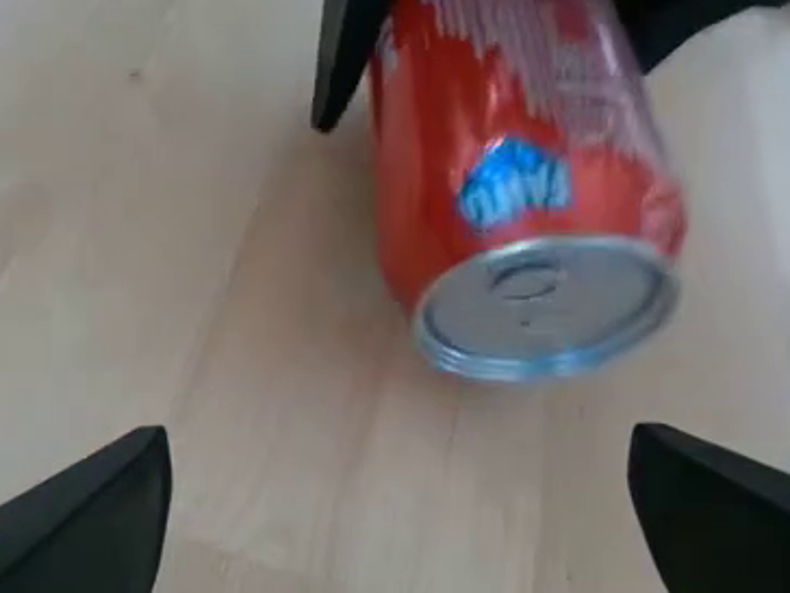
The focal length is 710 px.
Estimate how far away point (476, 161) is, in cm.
13.5
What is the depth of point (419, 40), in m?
0.153
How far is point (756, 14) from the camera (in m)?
0.363
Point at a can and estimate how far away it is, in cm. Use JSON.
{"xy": [530, 194], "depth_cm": 13.1}
